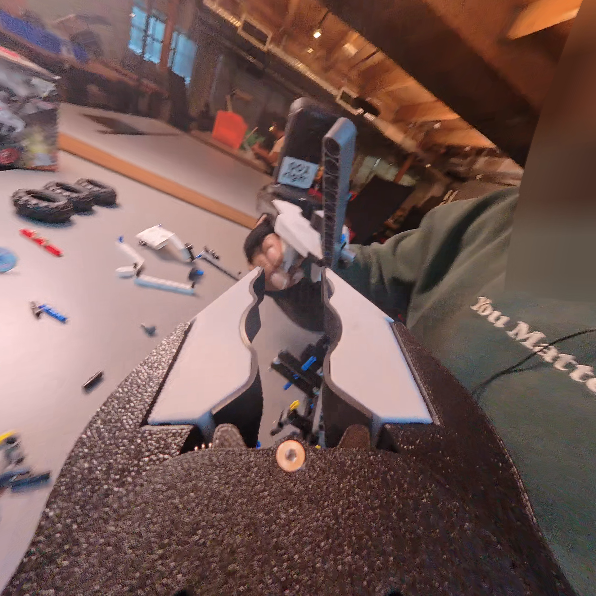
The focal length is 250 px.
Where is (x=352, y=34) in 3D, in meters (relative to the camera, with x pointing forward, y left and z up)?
(4.183, -0.911, 4.411)

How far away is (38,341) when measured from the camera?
0.20 m

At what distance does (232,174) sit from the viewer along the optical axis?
41.06 inches

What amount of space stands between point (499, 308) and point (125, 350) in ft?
1.18

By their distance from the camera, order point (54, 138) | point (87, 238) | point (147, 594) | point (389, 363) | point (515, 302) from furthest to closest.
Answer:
point (54, 138) > point (87, 238) > point (515, 302) > point (389, 363) > point (147, 594)

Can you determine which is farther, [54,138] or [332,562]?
[54,138]

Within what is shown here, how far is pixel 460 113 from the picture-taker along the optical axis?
12.417 ft

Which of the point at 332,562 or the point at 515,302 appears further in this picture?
the point at 515,302

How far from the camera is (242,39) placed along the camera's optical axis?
4591 mm

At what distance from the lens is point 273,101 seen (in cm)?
484.5

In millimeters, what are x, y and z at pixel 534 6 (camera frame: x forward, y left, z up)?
(2770, -2622, 3230)

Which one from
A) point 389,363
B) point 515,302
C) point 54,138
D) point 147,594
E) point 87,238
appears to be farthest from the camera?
point 54,138

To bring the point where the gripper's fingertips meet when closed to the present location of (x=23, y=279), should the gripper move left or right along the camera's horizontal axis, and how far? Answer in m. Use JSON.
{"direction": "left", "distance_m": 0.266}

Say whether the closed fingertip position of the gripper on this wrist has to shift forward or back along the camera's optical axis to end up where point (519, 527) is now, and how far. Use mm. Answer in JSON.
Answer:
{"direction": "back", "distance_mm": 107}

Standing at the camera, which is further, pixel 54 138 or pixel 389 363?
pixel 54 138

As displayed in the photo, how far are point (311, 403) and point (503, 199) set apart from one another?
344 millimetres

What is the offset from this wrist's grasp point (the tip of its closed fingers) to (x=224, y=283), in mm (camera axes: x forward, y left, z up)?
(248, 117, 9)

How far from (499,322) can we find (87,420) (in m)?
0.35

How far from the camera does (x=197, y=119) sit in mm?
3548

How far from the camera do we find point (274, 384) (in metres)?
0.28

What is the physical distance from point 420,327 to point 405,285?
132 mm

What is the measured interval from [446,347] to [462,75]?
480.3cm

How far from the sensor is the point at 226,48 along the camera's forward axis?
14.989ft

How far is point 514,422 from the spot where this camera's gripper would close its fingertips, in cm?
22.0

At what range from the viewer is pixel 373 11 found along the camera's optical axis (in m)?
3.07

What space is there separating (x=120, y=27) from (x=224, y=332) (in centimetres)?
525.6

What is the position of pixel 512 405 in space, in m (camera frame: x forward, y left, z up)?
(0.211, -0.180, -0.091)
